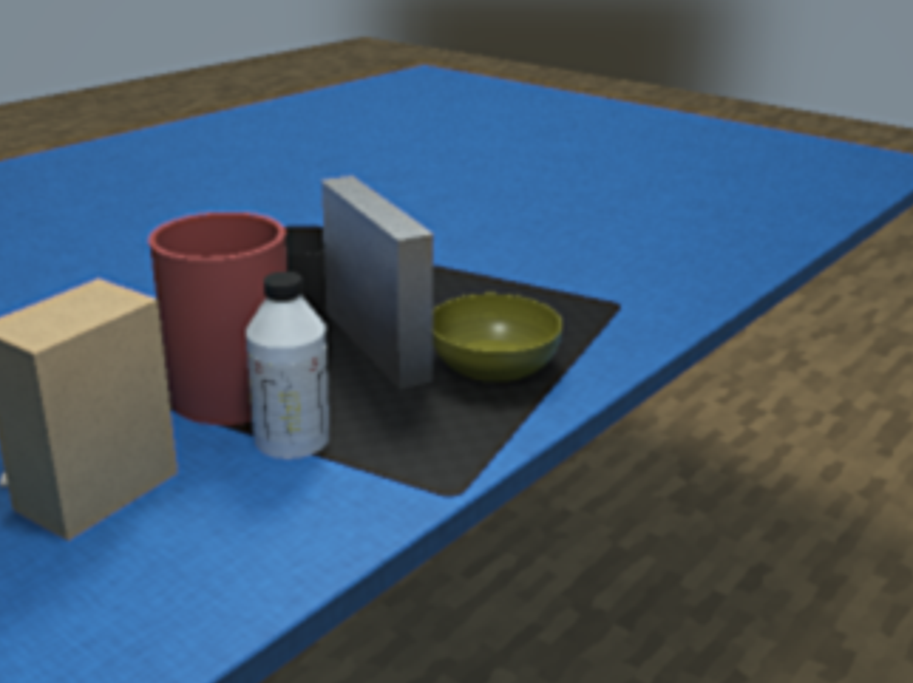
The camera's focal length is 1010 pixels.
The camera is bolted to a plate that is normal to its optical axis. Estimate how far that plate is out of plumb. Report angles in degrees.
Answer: Approx. 27°.
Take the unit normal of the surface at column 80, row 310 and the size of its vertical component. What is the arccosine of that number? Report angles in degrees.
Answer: Approx. 0°.
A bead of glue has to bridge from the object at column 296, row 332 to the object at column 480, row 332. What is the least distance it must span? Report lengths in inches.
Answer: Approx. 5.2 inches.
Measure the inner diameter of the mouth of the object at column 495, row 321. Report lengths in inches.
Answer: Approx. 4.9 inches.
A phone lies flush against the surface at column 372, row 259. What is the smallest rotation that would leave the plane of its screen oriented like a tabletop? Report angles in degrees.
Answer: Approx. 90°.
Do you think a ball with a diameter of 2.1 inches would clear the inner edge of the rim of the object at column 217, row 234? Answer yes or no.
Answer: Yes.
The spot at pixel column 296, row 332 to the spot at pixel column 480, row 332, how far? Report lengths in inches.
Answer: Approx. 11.1 inches.
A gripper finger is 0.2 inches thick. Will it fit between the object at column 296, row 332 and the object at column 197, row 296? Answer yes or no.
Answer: Yes.
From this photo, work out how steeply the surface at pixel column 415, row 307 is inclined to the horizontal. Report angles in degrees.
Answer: Approx. 90°.
